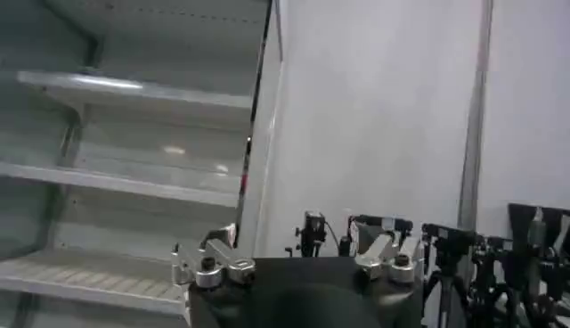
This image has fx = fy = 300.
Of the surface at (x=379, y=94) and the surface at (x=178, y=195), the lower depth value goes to the surface at (x=178, y=195).
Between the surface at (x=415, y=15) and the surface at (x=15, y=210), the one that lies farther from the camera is the surface at (x=415, y=15).
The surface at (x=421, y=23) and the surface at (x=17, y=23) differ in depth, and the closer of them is the surface at (x=17, y=23).
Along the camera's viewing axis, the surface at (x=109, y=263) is 1.23 m out.
